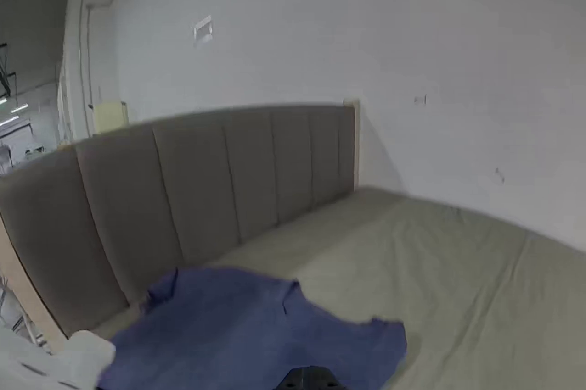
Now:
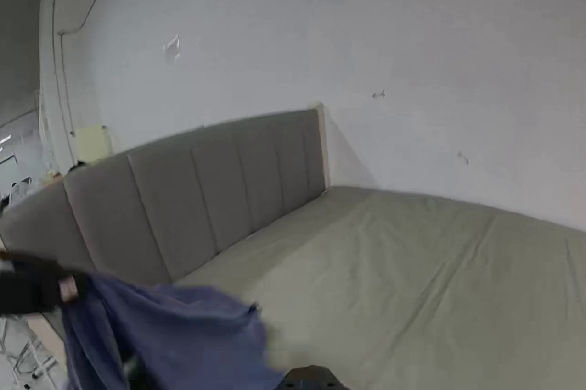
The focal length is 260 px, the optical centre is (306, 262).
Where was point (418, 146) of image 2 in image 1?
[455, 155]
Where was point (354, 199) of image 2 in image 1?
[384, 203]
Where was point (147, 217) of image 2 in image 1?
[167, 195]
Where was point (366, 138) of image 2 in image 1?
[402, 141]
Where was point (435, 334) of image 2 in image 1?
[479, 356]
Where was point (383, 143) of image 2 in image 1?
[419, 148]
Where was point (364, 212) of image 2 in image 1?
[397, 217]
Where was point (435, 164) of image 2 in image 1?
[470, 176]
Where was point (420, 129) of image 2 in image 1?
[459, 138]
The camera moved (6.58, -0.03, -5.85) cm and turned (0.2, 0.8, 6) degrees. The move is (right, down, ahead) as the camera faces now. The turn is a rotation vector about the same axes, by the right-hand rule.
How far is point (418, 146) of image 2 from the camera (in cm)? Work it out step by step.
In image 1: (455, 155)
Lens distortion: too large to triangulate
Estimated depth: about 88.3 cm
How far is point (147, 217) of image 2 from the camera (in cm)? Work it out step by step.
In image 1: (167, 195)
Lens distortion: too large to triangulate
Estimated depth: about 53.2 cm
